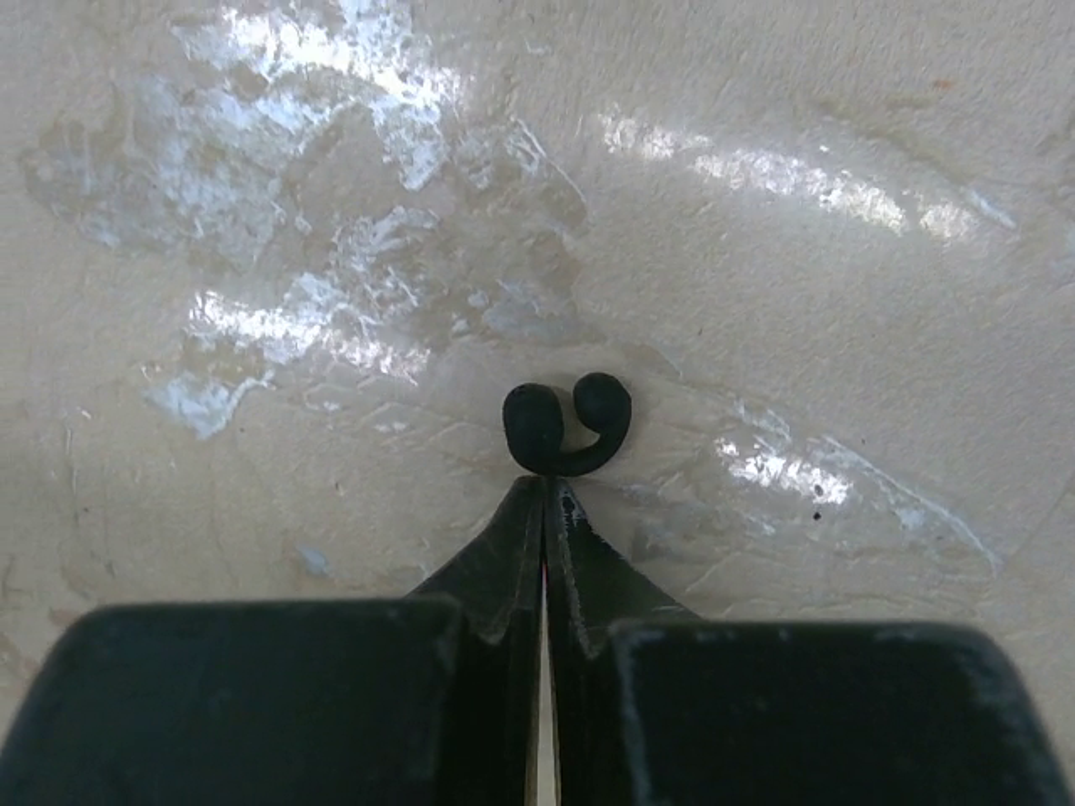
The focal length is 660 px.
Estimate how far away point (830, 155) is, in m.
0.13
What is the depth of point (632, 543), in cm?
15.3
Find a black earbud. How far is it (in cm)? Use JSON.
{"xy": [602, 402], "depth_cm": 14.0}
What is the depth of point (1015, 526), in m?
0.14
